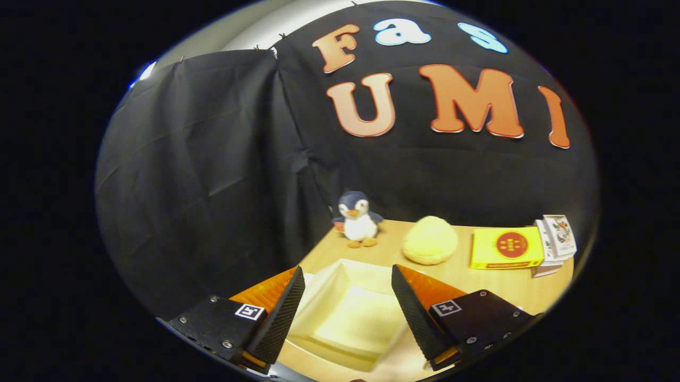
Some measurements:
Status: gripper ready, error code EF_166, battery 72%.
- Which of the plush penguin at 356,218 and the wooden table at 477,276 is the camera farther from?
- The plush penguin, it's more distant.
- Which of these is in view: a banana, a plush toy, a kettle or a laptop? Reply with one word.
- Plush
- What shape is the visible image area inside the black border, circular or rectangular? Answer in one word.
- Circular
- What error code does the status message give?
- EF_166
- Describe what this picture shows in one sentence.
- A two-fingered gripper is held over an open pale container on a wooden table, with a plush penguin, a round yellow object and some small boxes behind it and large letters on a black curtain.
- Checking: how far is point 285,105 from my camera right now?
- Its depth is about 79.5 centimeters.
